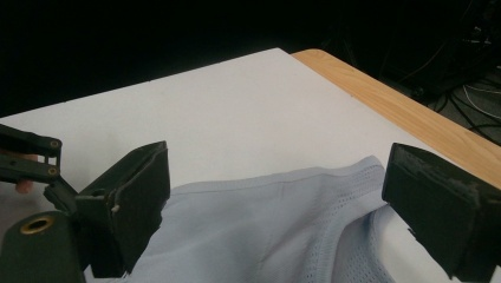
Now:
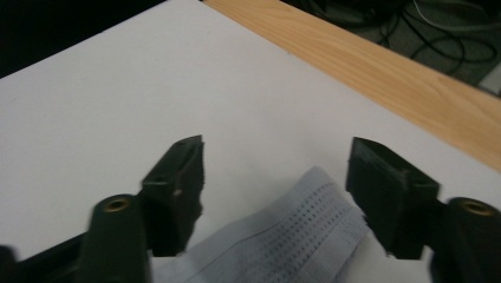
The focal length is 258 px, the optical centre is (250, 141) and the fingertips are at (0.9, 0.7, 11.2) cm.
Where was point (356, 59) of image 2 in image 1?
[401, 110]
